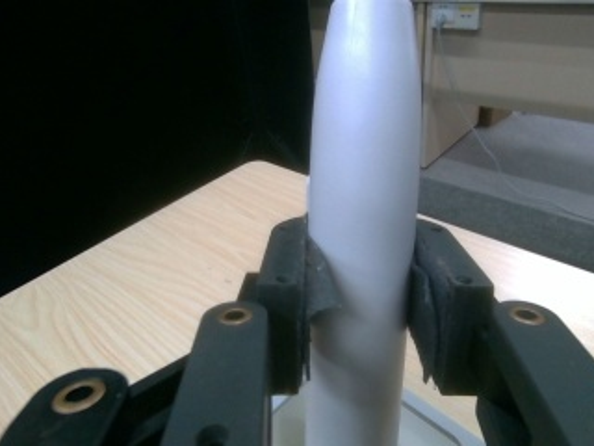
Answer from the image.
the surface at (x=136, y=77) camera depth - 0.87 m
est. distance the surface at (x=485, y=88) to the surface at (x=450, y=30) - 0.24 m
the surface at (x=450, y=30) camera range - 1.42 m
